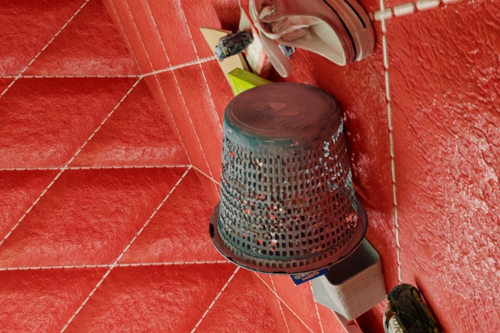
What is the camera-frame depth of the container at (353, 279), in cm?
113.8
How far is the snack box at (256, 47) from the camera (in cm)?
110.4
